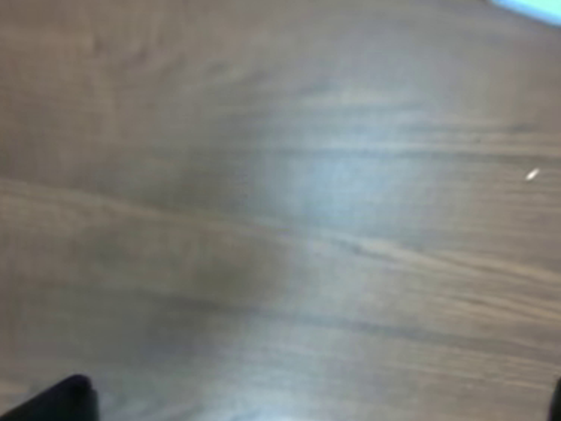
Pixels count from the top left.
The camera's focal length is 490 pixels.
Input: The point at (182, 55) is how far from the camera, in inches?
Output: Approximately 15.6 inches.
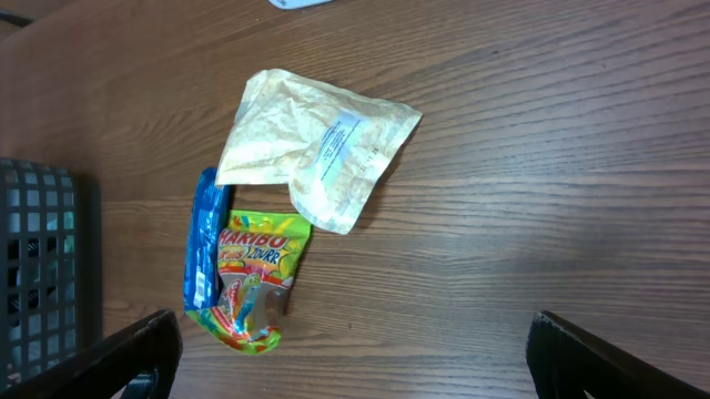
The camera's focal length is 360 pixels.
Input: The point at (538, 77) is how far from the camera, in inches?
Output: Approximately 12.2 inches.
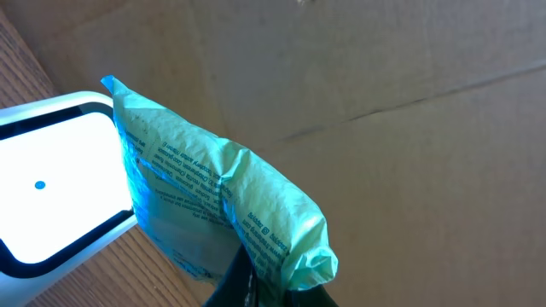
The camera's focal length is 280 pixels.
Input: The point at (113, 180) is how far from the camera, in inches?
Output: Approximately 6.7 inches.
